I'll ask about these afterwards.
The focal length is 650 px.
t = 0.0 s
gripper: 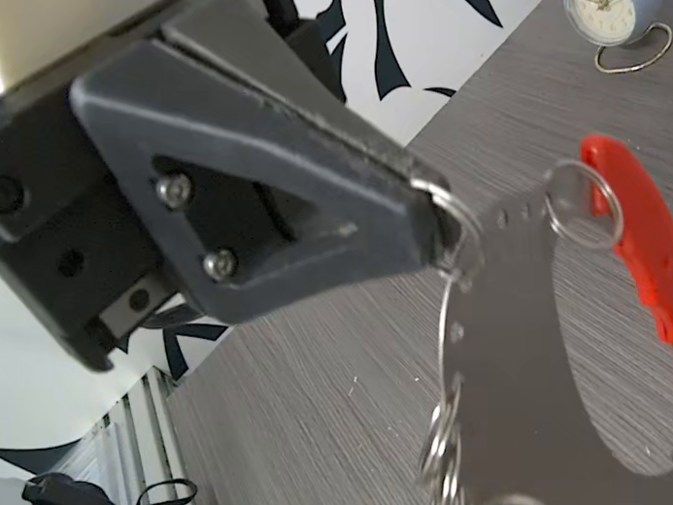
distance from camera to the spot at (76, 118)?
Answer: Approximately 15.3 centimeters.
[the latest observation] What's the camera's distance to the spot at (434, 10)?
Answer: Its depth is about 79.0 centimeters.
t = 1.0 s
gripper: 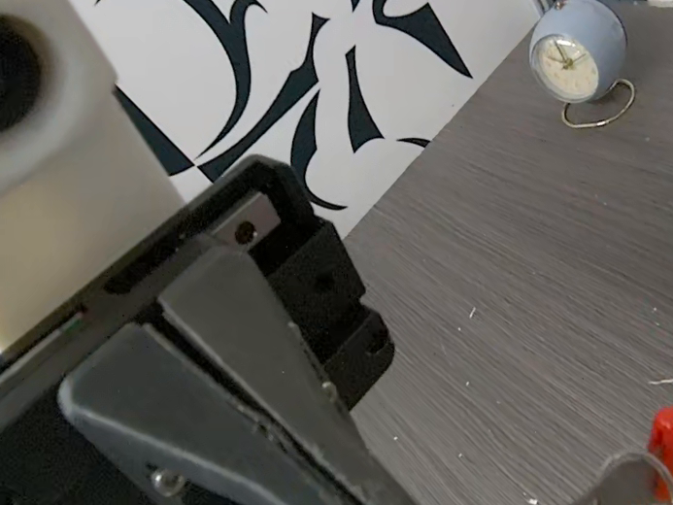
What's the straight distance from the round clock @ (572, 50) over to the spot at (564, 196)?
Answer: Best guess: 12.5 centimeters.
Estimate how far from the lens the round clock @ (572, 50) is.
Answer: Somewhere near 56.8 centimeters.
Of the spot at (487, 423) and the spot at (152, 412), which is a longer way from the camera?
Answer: My answer is the spot at (487, 423).
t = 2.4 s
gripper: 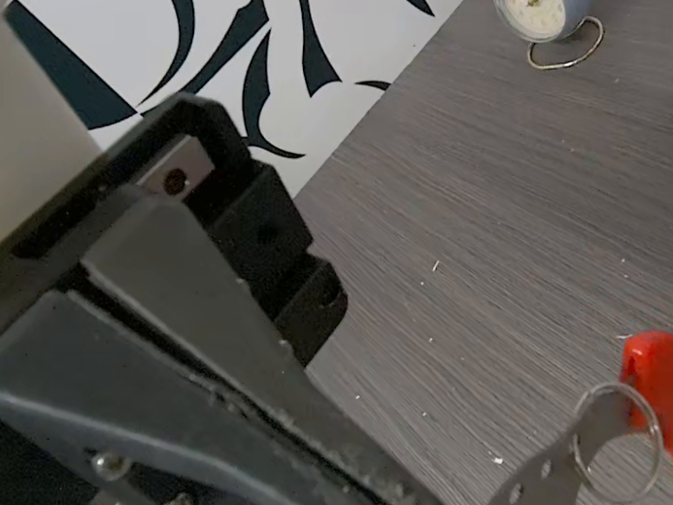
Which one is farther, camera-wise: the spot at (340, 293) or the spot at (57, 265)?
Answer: The spot at (340, 293) is farther.
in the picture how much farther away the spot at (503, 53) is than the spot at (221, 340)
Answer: About 53.1 centimeters.
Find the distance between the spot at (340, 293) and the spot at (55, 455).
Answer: Best guess: 8.0 centimeters.
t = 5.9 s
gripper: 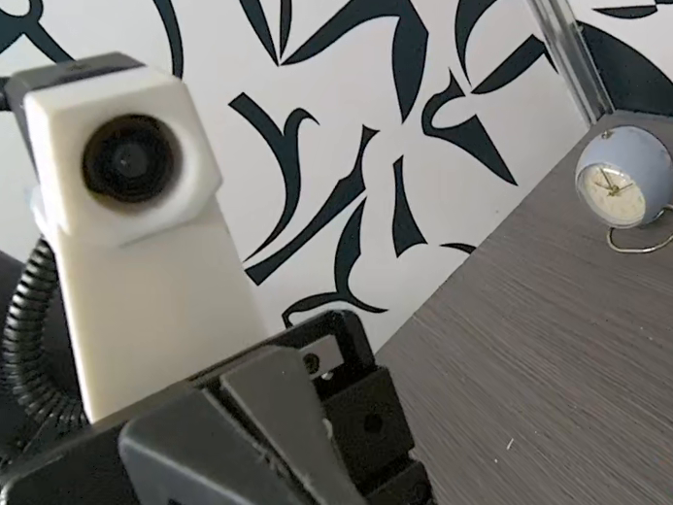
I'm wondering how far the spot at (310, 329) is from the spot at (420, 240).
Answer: It's about 65.1 centimeters.
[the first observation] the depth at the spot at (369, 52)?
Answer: Roughly 78.1 centimeters from the viewpoint.
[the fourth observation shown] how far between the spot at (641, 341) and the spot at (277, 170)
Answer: Around 42.1 centimeters, point to point.
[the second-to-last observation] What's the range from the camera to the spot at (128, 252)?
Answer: I'd say 12.9 centimeters.
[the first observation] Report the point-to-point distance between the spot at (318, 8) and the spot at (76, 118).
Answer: It's about 63.4 centimeters.
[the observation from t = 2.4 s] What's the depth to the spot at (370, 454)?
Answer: It's about 10.5 centimeters away.
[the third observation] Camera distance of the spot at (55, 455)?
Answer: About 13.1 centimeters from the camera.
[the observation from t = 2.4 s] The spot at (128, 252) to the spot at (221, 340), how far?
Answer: approx 2.6 centimeters
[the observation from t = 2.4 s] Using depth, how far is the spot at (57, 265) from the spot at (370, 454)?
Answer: 6.8 centimeters or so.
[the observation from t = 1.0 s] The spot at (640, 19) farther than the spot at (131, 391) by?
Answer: 52.6 centimeters farther.
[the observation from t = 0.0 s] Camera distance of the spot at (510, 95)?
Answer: It's about 68.3 centimeters away.
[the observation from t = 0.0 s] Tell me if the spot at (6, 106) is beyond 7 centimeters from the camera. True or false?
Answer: true
